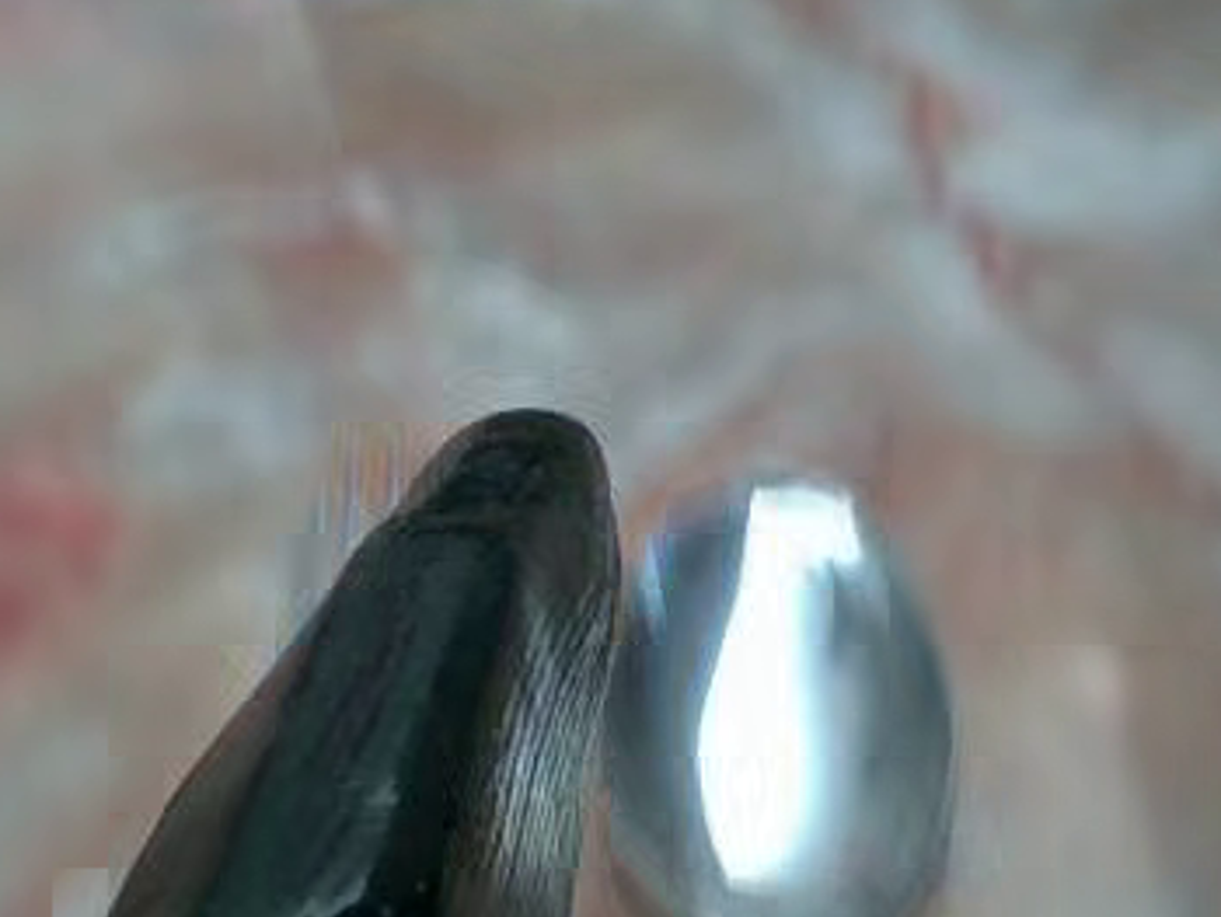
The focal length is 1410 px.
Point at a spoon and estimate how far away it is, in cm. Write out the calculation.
Location: (783, 733)
Opposite edges: (612, 840), (947, 840)
Size in pixels = 947 − 612 = 335 px
Physical size ≈ 3.5 cm
Depth = focal length × physical size ÷ size in pixels = 1410 × 3.5 ÷ 335 = 14.7 cm
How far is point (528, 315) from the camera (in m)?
0.25
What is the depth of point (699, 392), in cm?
22.6
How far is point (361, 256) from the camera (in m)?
0.27
